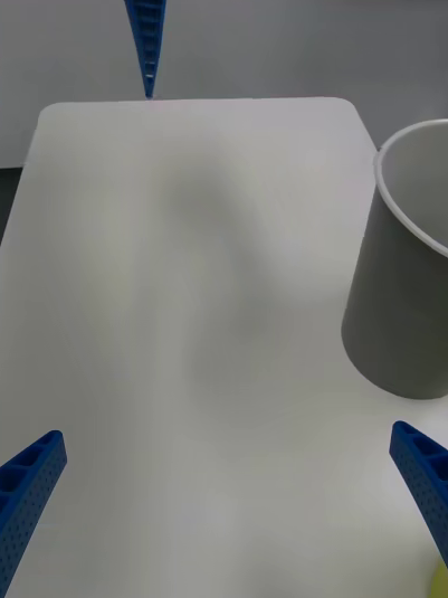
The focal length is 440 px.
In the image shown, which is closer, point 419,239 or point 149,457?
point 419,239

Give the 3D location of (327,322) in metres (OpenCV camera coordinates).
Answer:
(0.131, 0.030, 0.554)

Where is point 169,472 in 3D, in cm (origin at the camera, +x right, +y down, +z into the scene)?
(-5.5, 17.3, 43.3)

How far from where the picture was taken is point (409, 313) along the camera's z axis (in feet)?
1.25

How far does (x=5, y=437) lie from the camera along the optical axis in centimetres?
44.6

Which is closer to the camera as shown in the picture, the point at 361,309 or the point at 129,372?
the point at 361,309

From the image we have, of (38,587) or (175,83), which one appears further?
(175,83)

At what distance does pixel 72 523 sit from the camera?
15.72 inches

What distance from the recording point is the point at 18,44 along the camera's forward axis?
1.52 meters

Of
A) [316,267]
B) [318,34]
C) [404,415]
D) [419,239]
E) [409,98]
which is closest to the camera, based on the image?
[419,239]

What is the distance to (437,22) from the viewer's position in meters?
1.66

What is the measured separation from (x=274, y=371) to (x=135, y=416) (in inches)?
6.42

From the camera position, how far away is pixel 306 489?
1.401 ft

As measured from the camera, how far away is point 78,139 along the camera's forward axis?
781mm

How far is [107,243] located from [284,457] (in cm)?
37.7

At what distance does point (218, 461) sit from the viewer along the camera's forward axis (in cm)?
44.1

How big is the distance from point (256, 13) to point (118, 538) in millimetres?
1690

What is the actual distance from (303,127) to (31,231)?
52.1cm

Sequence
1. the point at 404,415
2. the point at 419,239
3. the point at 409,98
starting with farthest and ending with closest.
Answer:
the point at 409,98
the point at 404,415
the point at 419,239

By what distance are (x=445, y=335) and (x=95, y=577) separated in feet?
1.21

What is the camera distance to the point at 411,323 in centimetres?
38.7

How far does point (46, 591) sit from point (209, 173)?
1.979ft

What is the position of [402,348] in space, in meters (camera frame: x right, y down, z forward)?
(0.173, 0.048, 0.420)
